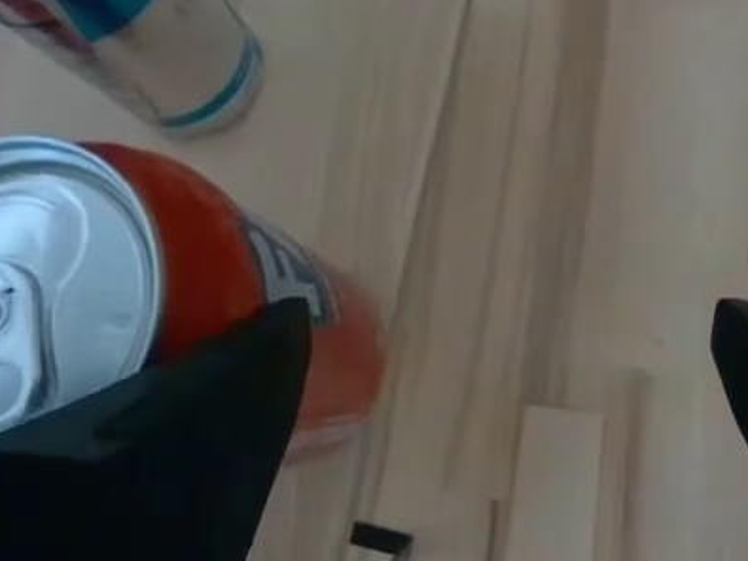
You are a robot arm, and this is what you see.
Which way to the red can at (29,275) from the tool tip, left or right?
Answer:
left
